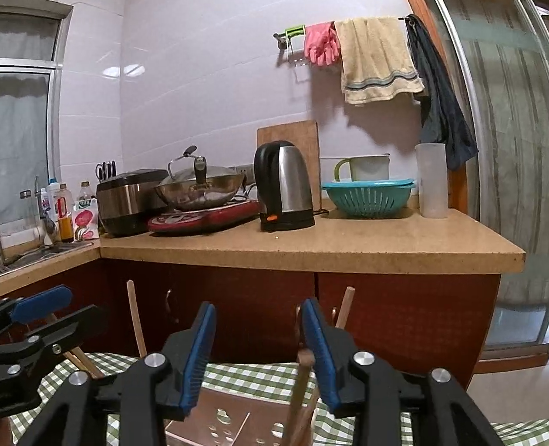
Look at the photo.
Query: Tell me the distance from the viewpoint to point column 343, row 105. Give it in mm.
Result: Around 928 mm.
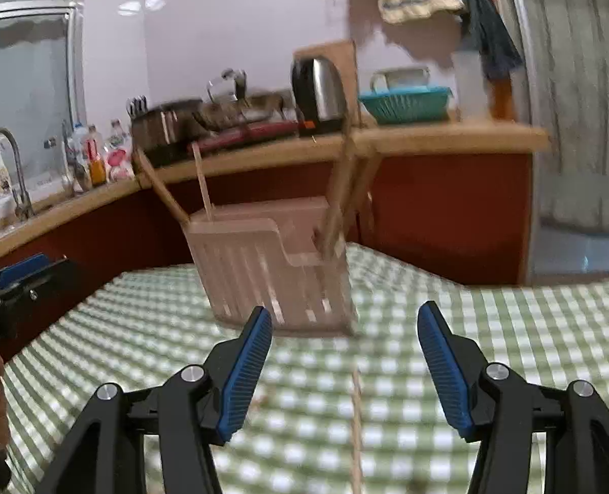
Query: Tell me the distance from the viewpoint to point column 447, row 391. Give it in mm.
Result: Around 76 mm.
